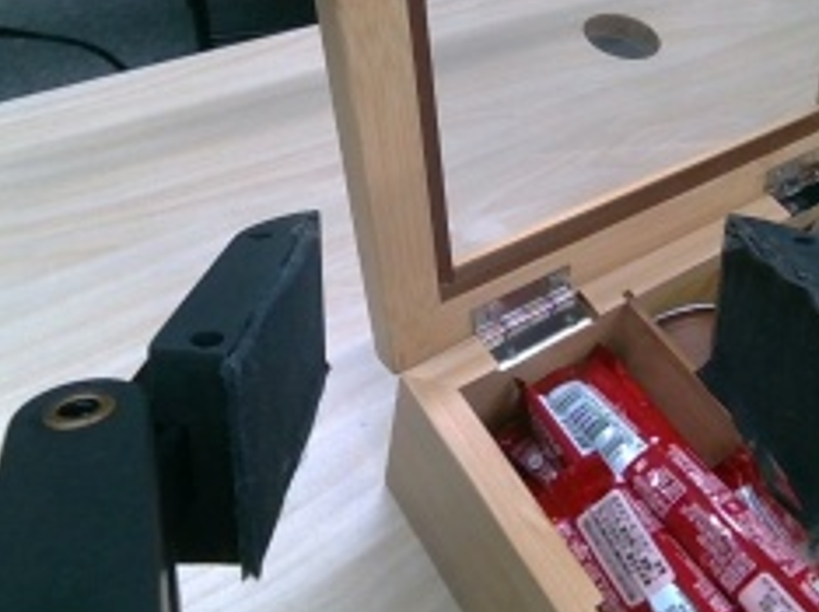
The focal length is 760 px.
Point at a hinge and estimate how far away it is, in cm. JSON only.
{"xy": [533, 312], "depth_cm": 23.6}
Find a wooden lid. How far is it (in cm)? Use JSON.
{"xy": [435, 271], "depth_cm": 21.2}
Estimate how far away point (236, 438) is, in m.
0.071
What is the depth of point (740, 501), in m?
0.209
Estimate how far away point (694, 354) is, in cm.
25.6
